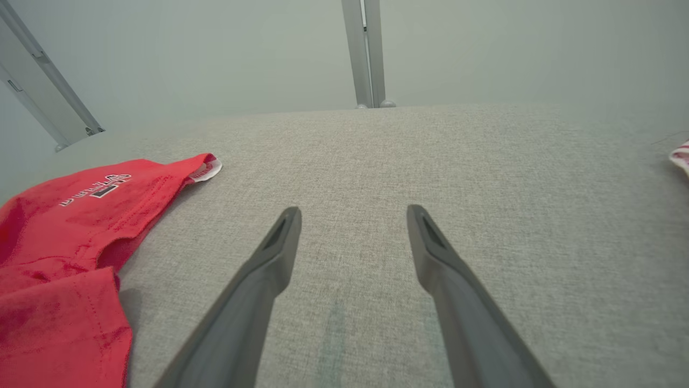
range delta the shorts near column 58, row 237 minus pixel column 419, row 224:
7.8 centimeters
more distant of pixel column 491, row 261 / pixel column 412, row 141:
pixel column 412, row 141
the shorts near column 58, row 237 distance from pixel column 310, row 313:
18.3 centimeters
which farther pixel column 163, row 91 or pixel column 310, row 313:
pixel column 163, row 91
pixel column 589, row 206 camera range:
16.3 centimeters
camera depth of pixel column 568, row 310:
12.3 centimeters
